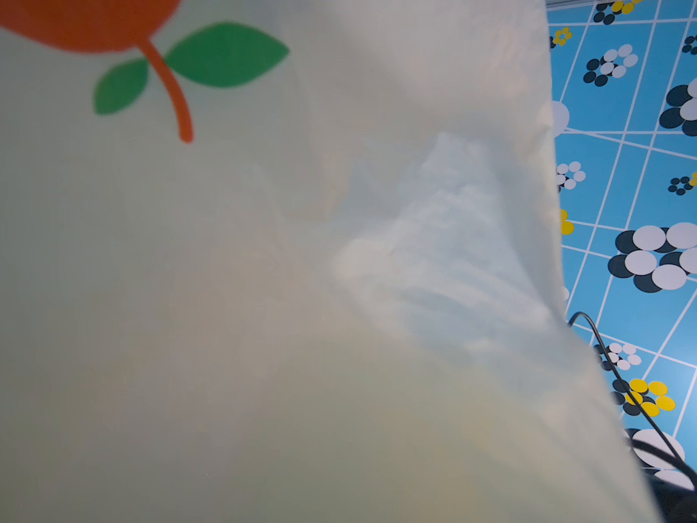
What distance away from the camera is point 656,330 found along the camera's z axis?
0.591 m

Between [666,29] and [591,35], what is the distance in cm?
11.4

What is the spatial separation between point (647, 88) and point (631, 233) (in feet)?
0.868

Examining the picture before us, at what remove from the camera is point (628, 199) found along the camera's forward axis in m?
0.580

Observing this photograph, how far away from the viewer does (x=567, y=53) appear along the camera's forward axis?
59.3 cm

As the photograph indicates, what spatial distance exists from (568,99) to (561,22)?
0.495ft

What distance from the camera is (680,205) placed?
21.23 inches

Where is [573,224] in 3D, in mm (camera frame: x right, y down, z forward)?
(497, -77, 638)

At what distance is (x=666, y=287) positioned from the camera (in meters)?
0.571

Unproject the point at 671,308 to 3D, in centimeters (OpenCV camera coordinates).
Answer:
(63.7, 8.7, 57.2)

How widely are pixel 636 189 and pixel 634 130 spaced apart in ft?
0.357

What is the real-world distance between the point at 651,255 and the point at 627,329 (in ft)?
0.503

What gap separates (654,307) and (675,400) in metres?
0.182

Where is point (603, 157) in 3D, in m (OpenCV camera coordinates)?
(0.530, -0.203, 0.591)

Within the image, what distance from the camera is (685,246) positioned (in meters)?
0.545

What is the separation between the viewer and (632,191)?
575 mm

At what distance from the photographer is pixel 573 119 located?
1.994 ft

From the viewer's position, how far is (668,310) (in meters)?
0.576
